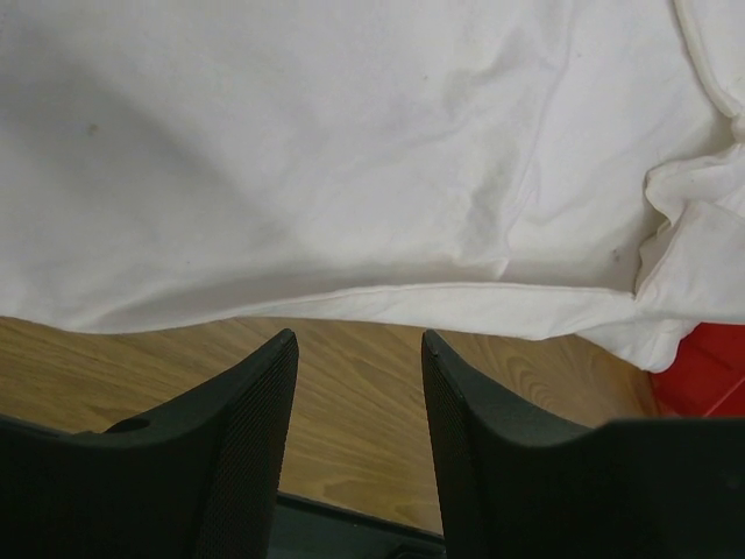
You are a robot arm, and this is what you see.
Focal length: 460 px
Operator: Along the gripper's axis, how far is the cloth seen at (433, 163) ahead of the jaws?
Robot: 0.116 meters
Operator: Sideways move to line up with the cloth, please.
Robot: 0.036 meters right
